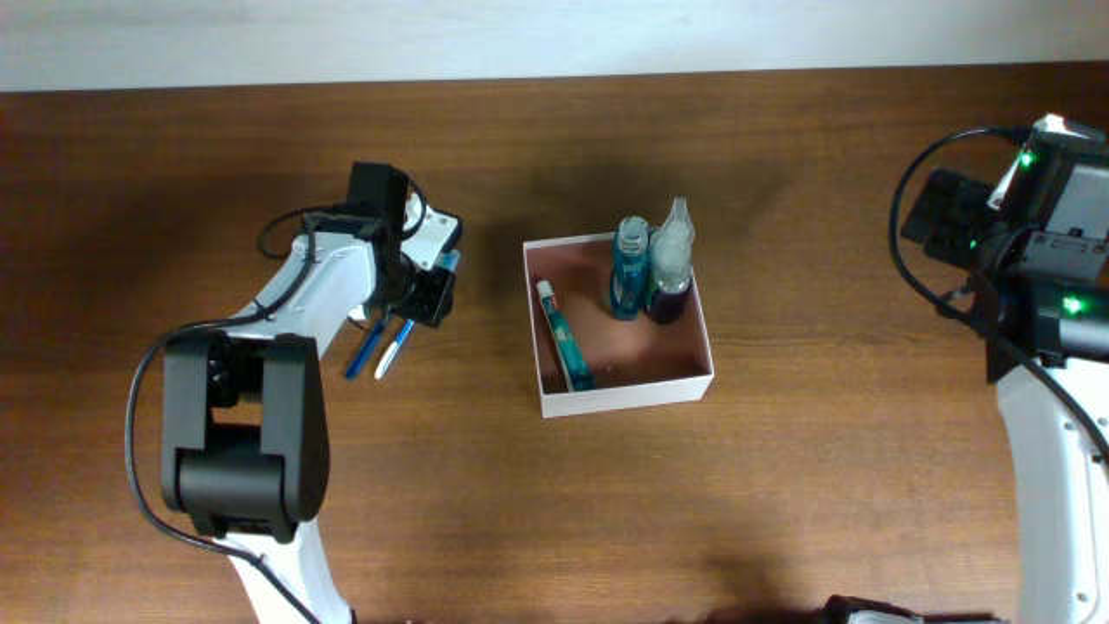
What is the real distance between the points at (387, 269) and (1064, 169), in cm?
52.6
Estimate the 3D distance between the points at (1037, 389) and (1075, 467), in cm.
4.8
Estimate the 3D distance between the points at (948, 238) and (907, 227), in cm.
4.1
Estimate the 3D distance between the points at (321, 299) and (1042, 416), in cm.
47.5
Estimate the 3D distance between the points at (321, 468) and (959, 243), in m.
0.528
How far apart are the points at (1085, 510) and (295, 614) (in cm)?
52.8
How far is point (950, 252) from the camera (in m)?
0.653
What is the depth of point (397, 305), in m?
0.842
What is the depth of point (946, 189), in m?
0.654
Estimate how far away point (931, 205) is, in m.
0.663
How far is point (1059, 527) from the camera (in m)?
0.426
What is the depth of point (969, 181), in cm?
64.0
